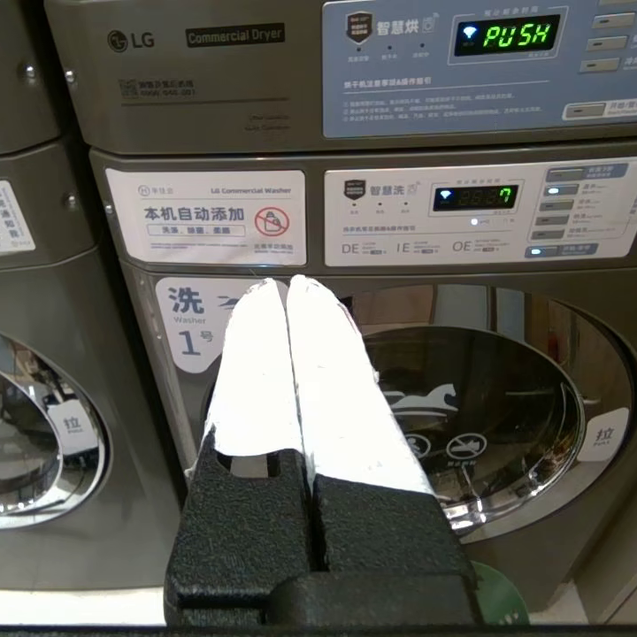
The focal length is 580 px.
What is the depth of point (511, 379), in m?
0.680
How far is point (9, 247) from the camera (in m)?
0.621
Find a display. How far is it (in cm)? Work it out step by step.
Pixel: (511, 34)
Edges: (455, 40), (558, 31)
Span in pixels = sqrt((558 - 455)^2 + (40 - 31)^2) = 103 px
Physical span ≈ 7.0 cm
Depth = focal length * physical span / span in pixels = 580 * 7.0 / 103 = 39.4 cm
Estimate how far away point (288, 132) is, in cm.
47.6
